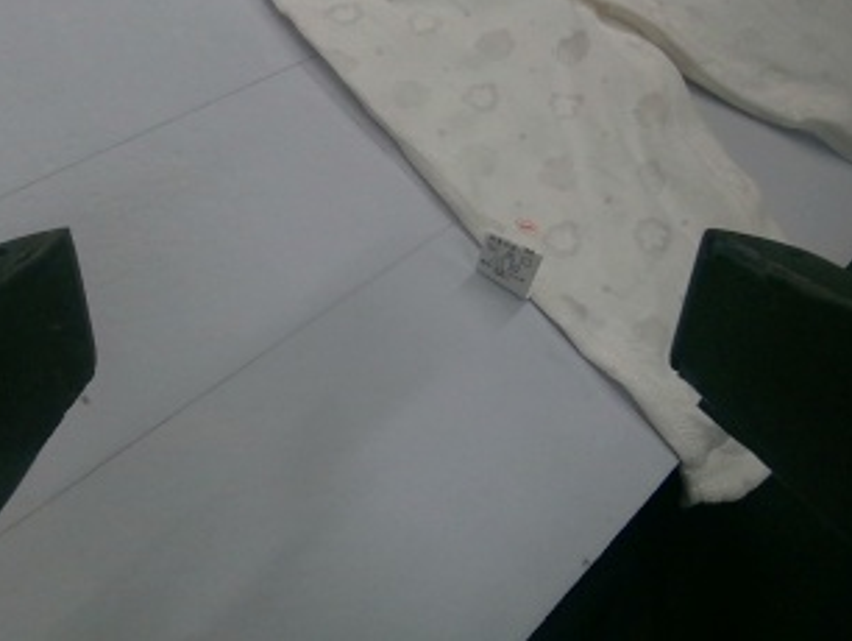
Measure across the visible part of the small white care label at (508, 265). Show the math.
Physical size ≈ 1.8 cm
Opposite edges: (482, 254), (533, 276)
Size in the image = √((533 - 482)² + (276 - 254)²) = 56 px
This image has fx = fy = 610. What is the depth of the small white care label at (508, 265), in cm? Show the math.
Depth = focal length × physical size / size in the image = 610 × 1.8 / 56 = 19.6 cm
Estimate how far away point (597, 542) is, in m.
0.17
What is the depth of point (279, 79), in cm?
23.7
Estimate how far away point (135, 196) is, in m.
0.20
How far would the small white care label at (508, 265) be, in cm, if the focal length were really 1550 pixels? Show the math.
Depth = focal length × physical size / size in the image = 1550 × 1.8 / 56 = 49.8 cm
